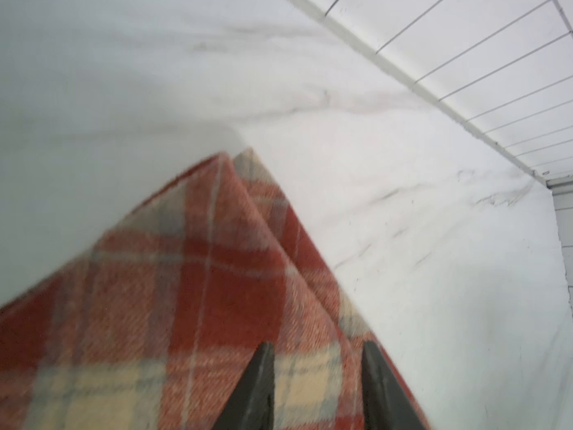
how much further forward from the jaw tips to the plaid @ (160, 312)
Roughly 3.3 cm
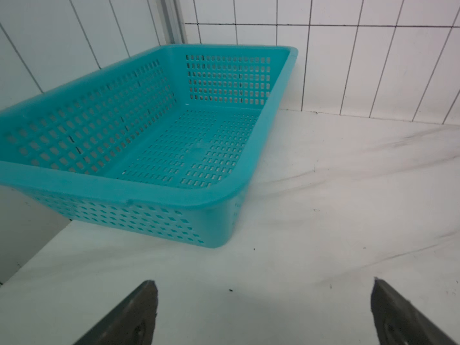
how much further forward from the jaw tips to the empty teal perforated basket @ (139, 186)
Roughly 4.4 cm
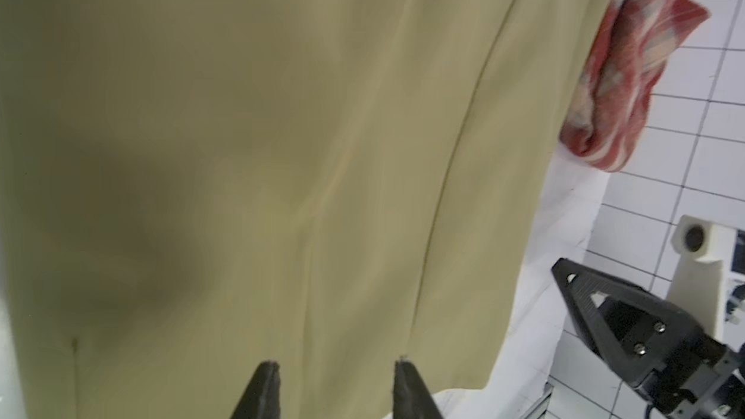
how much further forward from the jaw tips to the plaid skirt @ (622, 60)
Roughly 32.1 cm
